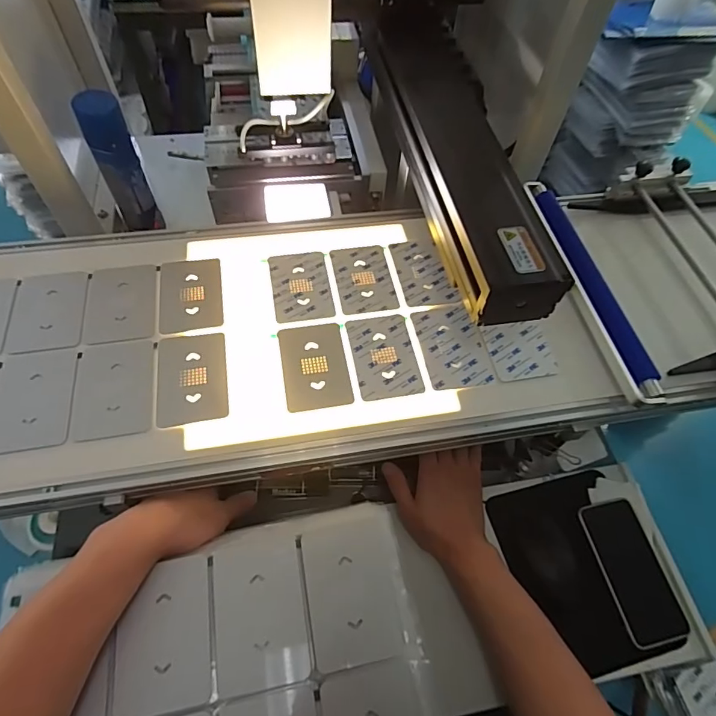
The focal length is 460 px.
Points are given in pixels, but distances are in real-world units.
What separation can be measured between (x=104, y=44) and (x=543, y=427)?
1734 millimetres

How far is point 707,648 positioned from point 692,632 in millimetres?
23

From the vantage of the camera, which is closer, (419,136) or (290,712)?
(290,712)

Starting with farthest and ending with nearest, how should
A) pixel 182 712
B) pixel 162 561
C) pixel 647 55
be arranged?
pixel 647 55, pixel 162 561, pixel 182 712

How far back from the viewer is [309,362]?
21.10 inches

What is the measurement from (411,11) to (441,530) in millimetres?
731

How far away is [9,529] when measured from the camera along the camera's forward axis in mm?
1141

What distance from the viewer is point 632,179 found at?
2.260 ft

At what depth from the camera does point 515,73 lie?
0.829 meters

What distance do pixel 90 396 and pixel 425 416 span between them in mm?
365

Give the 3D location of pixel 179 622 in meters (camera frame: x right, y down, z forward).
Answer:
(-0.158, 0.233, 0.406)

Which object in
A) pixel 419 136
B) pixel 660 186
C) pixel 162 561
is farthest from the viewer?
pixel 660 186

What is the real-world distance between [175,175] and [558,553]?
3.424 feet

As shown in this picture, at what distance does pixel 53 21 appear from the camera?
2.482 feet

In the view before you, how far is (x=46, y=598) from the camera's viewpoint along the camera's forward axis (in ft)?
1.198

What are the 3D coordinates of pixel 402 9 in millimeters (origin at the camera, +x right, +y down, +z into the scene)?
(66, -514, 681)

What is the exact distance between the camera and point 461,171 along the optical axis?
523 mm

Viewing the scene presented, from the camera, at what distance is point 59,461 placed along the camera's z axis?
0.467m

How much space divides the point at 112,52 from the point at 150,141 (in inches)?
29.35

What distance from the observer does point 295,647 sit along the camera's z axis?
402 mm

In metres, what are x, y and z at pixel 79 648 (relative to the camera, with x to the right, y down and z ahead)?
(-0.223, 0.232, 0.368)

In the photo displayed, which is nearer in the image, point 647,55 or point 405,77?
point 405,77

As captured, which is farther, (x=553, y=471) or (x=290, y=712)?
(x=553, y=471)
